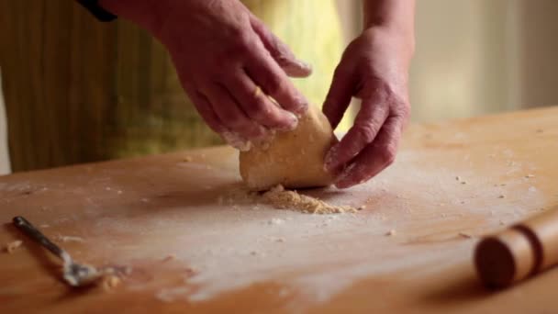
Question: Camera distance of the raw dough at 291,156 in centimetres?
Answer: 109.5

